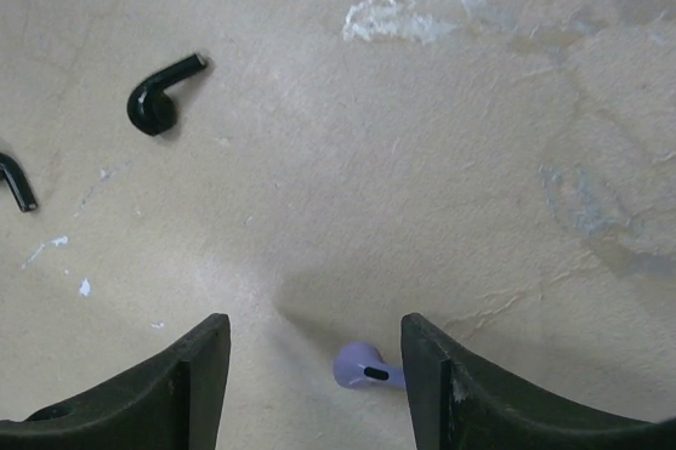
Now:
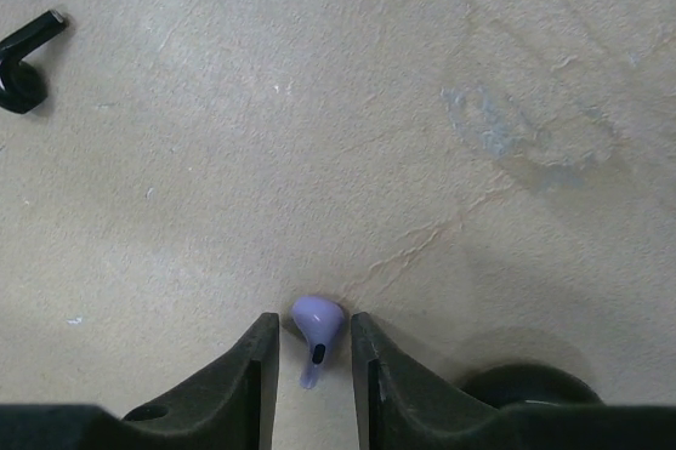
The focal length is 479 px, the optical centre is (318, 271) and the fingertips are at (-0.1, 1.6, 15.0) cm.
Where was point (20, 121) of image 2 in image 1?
[147, 142]
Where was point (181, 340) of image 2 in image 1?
[251, 360]
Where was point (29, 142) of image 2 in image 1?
[152, 161]
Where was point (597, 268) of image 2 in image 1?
out of view
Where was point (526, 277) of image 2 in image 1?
[600, 357]
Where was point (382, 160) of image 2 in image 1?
[472, 223]
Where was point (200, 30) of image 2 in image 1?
[322, 85]
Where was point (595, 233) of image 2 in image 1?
out of view
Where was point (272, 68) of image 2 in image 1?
[382, 126]
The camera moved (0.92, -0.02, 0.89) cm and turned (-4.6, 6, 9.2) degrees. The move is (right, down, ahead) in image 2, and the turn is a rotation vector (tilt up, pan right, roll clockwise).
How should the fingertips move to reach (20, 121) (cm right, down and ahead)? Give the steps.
Same point in image 1: (147, 142)
Lens distortion: small, but the parallax is too slight for a reliable depth
Depth ≈ 15.3 cm
Right of the camera ≈ -9.7 cm
Down from the camera ≈ -4.9 cm
From the fingertips = (right, down, depth) − fingertips = (-9.7, -4.9, 15.3) − (-0.1, 1.6, 15.0) = (-9.6, -6.5, 0.3) cm
Between the fingers? no
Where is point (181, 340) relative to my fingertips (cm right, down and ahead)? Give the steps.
Same point in image 1: (251, 360)
Lens distortion: small
With the camera's turn undone = (251, 360) rotated by (4.6, -6, -9.2) degrees = (213, 336)
Disparity in x = 213 − 181 = 32 px
Pixels from centre = 213 − 318 = -105 px
Depth = (focal length × move right − pixels from centre × move ahead) / disparity = (479 × 0.92 − (-105) × 0.89) / 32 = (440.68 − (-93.45)) / 32 = 534.13 / 32 = 16.7 cm
Right of the camera = (x − centre x) × depth / focal length = (181 − 318) × 16.7 / 479 = -4.8 cm
Down from the camera = (y − centre y) × depth / focal length = (340 − 271) × 16.7 / 479 = 2.4 cm
From the fingertips = (right, down, depth) − fingertips = (-4.8, 2.4, 16.7) − (-0.1, 1.6, 15.0) = (-4.7, 0.8, 1.7) cm
Between the fingers? no
